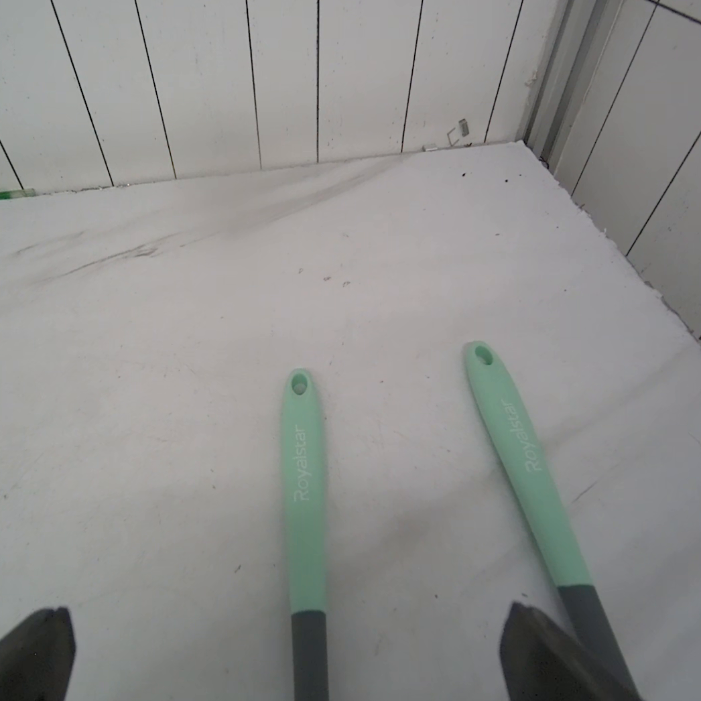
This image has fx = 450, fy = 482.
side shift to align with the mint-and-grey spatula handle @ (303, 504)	0.6cm to the right
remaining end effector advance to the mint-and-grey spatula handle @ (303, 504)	8.1cm
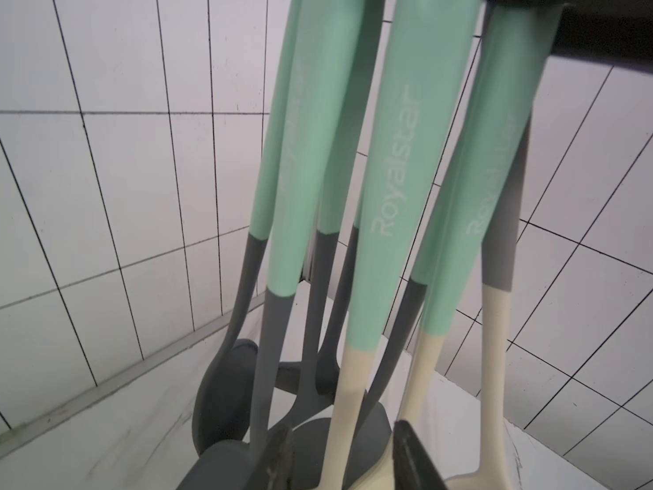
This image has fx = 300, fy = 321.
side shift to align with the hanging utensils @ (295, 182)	1.2cm to the left
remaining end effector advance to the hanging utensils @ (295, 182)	2.4cm
